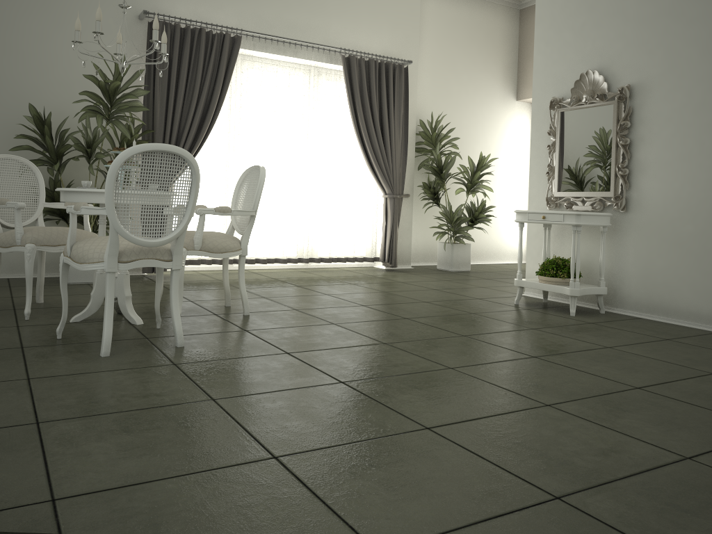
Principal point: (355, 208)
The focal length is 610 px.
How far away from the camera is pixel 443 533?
1.48 meters

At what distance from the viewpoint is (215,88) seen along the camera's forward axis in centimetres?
644

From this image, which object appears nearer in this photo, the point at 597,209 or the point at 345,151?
the point at 597,209

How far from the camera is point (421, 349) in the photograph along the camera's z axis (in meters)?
3.42

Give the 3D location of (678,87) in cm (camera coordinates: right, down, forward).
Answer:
(241, -91, 459)

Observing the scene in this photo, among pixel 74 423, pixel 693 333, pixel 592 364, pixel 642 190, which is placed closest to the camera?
pixel 74 423

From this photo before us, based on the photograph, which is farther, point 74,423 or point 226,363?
point 226,363

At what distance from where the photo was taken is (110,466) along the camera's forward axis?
5.85 feet

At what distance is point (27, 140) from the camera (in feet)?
19.0

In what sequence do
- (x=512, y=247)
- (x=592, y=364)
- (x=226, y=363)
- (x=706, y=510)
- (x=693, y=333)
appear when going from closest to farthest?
(x=706, y=510)
(x=226, y=363)
(x=592, y=364)
(x=693, y=333)
(x=512, y=247)

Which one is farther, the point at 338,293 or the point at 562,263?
the point at 338,293

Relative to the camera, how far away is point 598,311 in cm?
498

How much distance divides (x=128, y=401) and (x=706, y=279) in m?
3.93

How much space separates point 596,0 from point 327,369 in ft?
13.4

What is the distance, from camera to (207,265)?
274 inches

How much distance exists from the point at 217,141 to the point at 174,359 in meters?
3.96

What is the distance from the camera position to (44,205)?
14.7ft

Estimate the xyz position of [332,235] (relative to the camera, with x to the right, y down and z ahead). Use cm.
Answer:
(-28, 32, 737)

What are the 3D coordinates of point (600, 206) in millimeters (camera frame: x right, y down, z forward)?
(2020, -17, 5074)

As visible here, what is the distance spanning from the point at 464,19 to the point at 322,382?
7.29m

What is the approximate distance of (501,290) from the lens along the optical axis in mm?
6087

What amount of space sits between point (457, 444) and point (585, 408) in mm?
727

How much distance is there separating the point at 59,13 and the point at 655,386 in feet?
19.3
